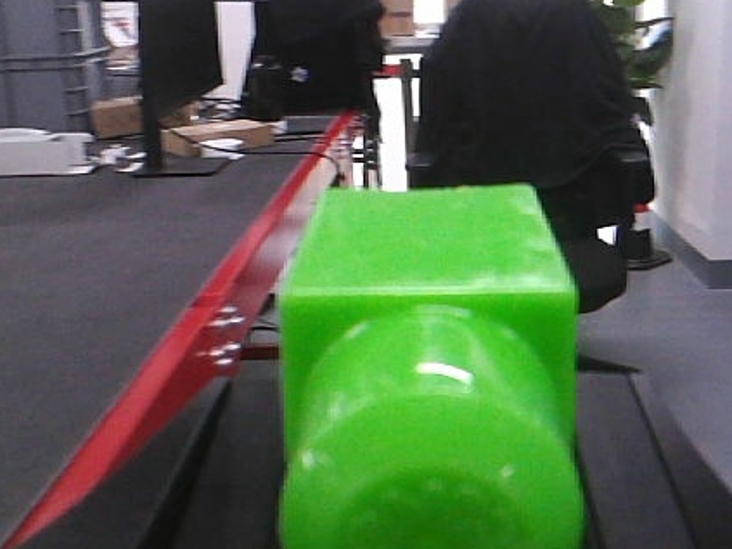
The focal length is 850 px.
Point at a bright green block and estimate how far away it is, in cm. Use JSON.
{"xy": [431, 503], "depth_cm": 7.7}
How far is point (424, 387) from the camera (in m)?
0.078
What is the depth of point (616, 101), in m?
2.286
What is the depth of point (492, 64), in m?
2.307
